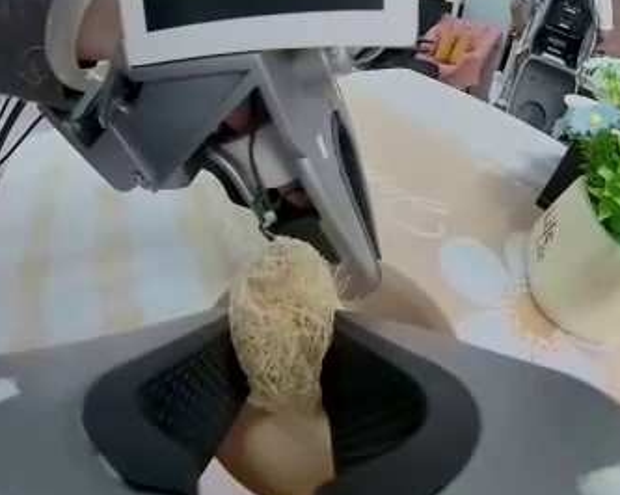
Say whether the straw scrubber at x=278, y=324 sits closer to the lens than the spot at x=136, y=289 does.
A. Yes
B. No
A.
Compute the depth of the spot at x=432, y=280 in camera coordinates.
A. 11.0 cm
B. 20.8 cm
B.
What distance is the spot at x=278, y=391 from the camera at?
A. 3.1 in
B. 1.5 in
A.
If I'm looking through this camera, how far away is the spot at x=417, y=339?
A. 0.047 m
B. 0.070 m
B.
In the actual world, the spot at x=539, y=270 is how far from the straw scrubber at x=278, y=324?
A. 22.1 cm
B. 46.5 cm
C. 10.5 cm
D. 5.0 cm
A.
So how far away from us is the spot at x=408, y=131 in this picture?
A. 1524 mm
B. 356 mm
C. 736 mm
B.
